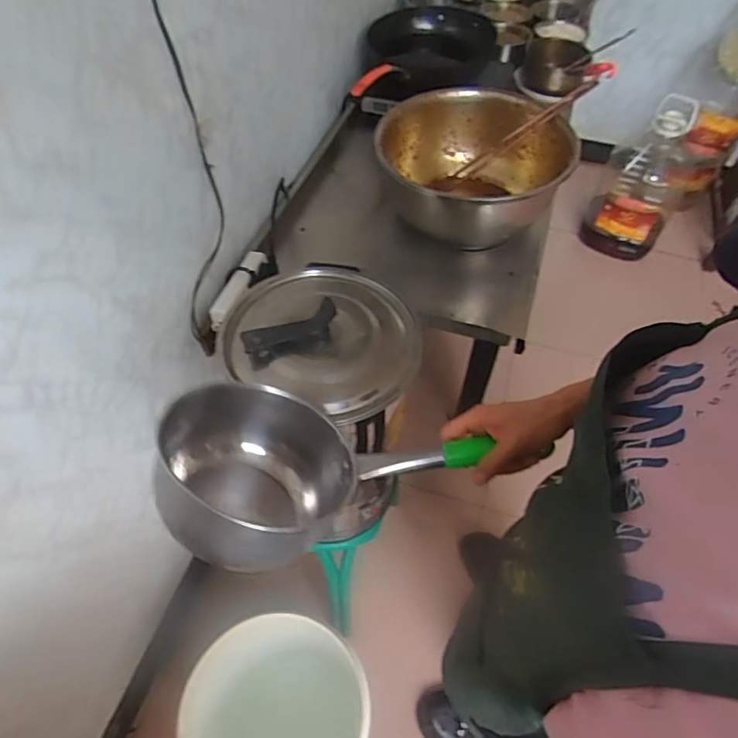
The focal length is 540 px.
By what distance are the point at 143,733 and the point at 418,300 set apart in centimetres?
104.7

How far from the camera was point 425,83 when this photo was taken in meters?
1.227

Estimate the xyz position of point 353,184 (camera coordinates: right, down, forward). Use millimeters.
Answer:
(-35, -412, 1202)

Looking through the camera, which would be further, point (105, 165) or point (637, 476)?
point (105, 165)

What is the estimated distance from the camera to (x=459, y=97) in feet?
3.699

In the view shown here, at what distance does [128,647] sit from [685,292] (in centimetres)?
194.2

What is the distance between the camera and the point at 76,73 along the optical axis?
567 millimetres

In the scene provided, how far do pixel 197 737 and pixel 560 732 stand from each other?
0.750 meters

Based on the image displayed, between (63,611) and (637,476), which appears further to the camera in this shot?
(63,611)

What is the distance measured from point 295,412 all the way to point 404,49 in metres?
1.178

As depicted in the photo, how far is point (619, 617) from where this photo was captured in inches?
10.07

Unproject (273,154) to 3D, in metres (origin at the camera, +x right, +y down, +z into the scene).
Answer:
(-0.180, -0.405, 1.014)

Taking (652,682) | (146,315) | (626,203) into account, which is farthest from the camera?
(626,203)

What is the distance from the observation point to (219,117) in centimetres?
83.7

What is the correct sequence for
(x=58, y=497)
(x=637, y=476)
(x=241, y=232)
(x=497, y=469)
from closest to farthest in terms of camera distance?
(x=637, y=476) → (x=497, y=469) → (x=58, y=497) → (x=241, y=232)

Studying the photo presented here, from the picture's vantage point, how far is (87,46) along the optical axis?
56.9 cm

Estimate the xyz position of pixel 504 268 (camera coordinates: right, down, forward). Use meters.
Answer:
(0.269, -0.199, 1.067)

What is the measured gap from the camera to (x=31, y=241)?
56.8 centimetres

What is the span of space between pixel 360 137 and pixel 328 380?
90.3cm

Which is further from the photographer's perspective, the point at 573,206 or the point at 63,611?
the point at 573,206

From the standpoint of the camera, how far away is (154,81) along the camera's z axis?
2.238 ft

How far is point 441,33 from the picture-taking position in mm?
1350

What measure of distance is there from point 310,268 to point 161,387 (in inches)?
13.20
